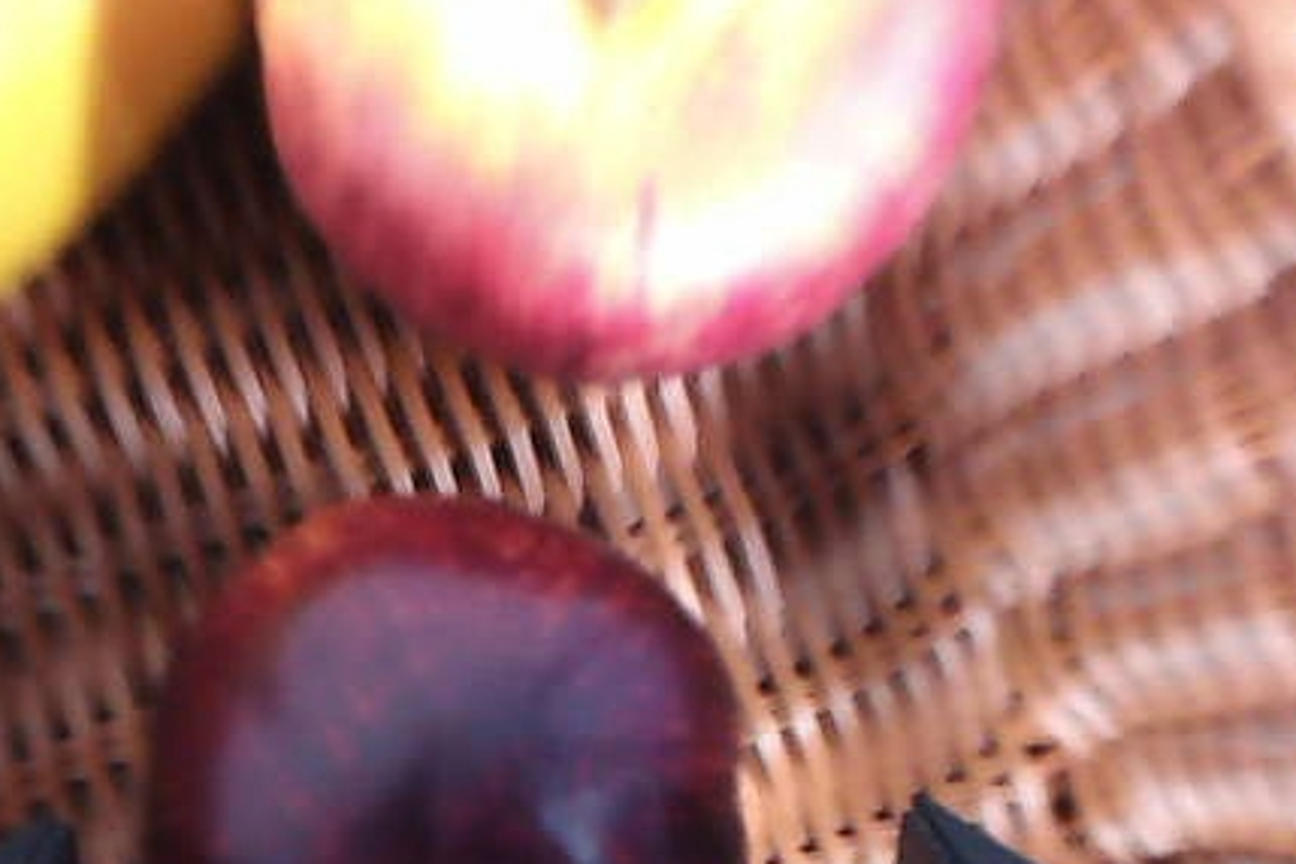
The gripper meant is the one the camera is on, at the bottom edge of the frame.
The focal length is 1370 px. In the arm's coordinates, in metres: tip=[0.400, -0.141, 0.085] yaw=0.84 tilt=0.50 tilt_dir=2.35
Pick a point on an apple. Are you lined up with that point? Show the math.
Apple: pixel (629, 61)
Going straight down, the gripper lands at: (505, 848)
Error right in the image ≈ 0.011 m
Error up in the image ≈ 0.066 m
Image right, in the arm's axes = (cos(yaw), sin(yaw)) = (cos(0.84), sin(0.84)) = (0.667, 0.745)
Image up, in the arm's axes = (-sin(yaw), cos(yaw)) = (-0.745, 0.667)
Move = error right · image right + error up · image up = 0.011 · (0.667, 0.745) + 0.066 · (-0.745, 0.667) = (-0.042, 0.052) m
Goal = tip + move = (0.400, -0.141) + (-0.042, 0.052) = (0.358, -0.089) m
Distance to move = √((-0.042)² + 0.052²) = 0.067 m
Lined up (within 0.02 m)? 0.067 ≥ 0.02, so no
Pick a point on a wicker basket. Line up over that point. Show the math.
Wicker basket: pixel (1058, 545)
Going straight down, the gripper lands at: (505, 848)
Error right in the image ≈ 0.068 m
Error up in the image ≈ 0.031 m
Image right, in the arm's axes = (cos(yaw), sin(yaw)) = (cos(0.84), sin(0.84)) = (0.667, 0.745)
Image up, in the arm's axes = (-sin(yaw), cos(yaw)) = (-0.745, 0.667)
Move = error right · image right + error up · image up = 0.068 · (0.667, 0.745) + 0.031 · (-0.745, 0.667) = (0.022, 0.071) m
Goal = tip + move = (0.400, -0.141) + (0.022, 0.071) = (0.422, -0.070) m
Distance to move = √(0.022² + 0.071²) = 0.074 m
Lined up to begin with (within 0.02 m)? 0.074 ≥ 0.02, so no
